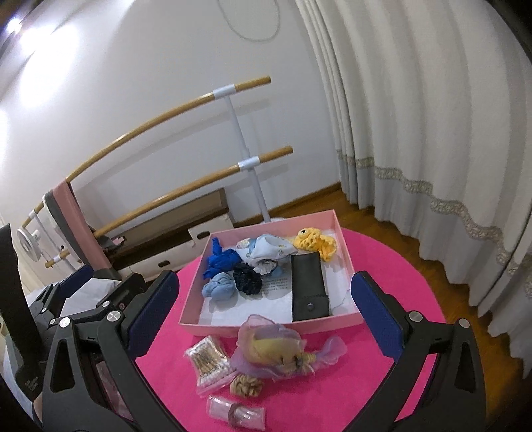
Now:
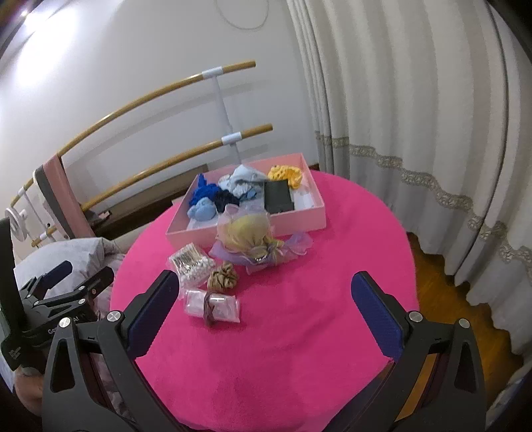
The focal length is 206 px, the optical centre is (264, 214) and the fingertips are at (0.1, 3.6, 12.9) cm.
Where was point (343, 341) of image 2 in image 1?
out of view
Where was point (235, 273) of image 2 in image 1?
[259, 382]
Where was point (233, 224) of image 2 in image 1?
[258, 341]
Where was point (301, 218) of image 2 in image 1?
[335, 322]
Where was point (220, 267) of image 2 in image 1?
[243, 379]
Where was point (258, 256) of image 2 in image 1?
[286, 370]
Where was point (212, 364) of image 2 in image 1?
out of view
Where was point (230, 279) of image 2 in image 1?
[255, 388]
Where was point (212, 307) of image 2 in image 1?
[238, 419]
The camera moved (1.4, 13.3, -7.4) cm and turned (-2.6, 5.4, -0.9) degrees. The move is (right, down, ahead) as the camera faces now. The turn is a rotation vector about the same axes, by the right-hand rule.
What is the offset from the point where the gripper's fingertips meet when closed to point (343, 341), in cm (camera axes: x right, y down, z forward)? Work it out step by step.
Same point in image 1: out of view, so can't triangulate
Depth ≈ 19.2 cm
Right of the camera ≈ 9.2 cm
Down from the camera ≈ 14.8 cm
Offset = (right, down, depth) - fingertips = (9.2, 14.8, 19.2) - (0.1, 3.6, 12.9) = (9.1, 11.2, 6.3) cm
Between the fingers? no
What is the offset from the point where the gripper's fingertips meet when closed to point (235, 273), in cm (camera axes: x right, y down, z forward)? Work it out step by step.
Same point in image 1: (259, 382)
Lens distortion: too large to triangulate
Depth ≈ 29.4 cm
Right of the camera ≈ -4.3 cm
Down from the camera ≈ 8.8 cm
Offset = (right, down, depth) - fingertips = (-4.3, 8.8, 29.4) - (0.1, 3.6, 12.9) = (-4.4, 5.2, 16.5) cm
Between the fingers? no
